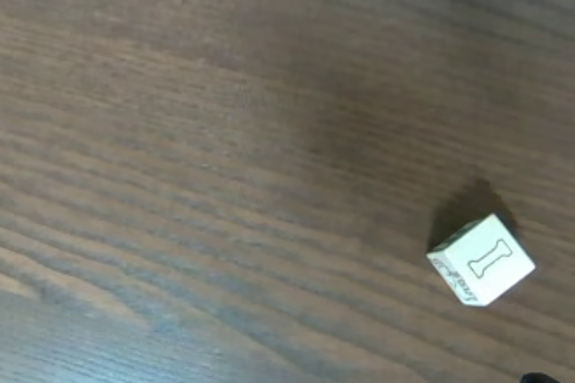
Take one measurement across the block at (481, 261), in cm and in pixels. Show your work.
Physical span ≈ 3.2 cm
Endpoints: (459, 232), (503, 290)
Span in pixels = √((503 − 459)² + (290 − 232)²) = 73 px
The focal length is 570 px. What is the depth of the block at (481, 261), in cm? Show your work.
Distance from the camera = focal length × physical span ÷ span in pixels = 570 × 3.2 ÷ 73 = 25.0 cm
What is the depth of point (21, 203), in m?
0.296
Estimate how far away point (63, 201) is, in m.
0.295
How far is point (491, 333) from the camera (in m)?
0.277
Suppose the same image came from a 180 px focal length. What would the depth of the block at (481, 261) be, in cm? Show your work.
Distance from the camera = focal length × physical span ÷ span in pixels = 180 × 3.2 ÷ 73 = 7.9 cm
